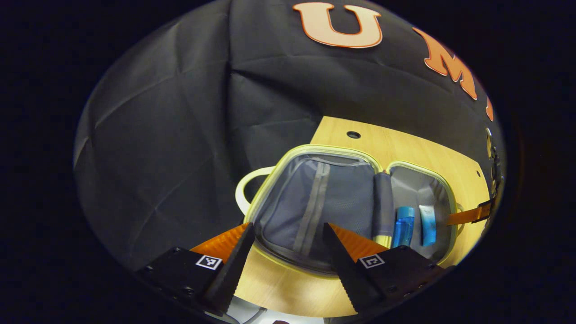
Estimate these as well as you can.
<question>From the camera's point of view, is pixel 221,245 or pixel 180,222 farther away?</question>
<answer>Pixel 180,222</answer>
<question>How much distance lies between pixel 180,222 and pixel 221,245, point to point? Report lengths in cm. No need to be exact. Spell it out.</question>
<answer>Fifty-seven centimetres</answer>
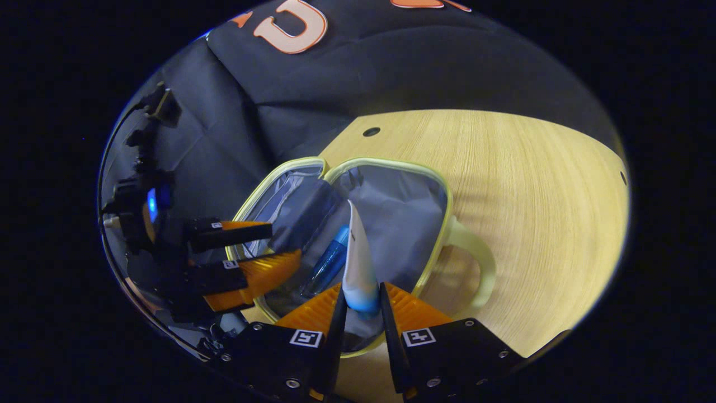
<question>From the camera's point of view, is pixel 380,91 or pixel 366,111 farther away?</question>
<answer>Pixel 366,111</answer>
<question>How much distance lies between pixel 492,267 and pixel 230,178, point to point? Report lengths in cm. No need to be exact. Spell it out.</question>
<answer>Eighty-three centimetres</answer>
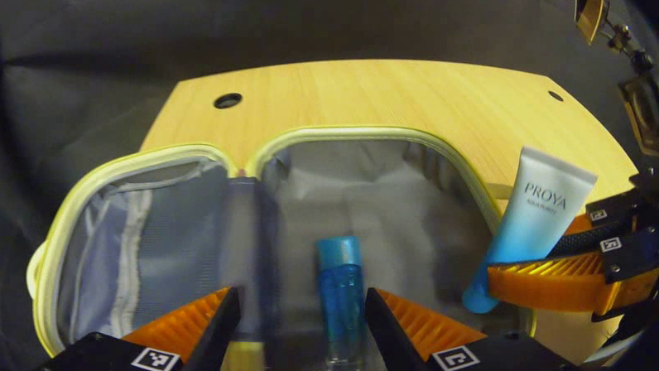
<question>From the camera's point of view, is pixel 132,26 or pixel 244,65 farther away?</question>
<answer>Pixel 244,65</answer>
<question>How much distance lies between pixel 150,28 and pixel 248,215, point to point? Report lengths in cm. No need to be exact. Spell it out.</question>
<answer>Forty-eight centimetres</answer>
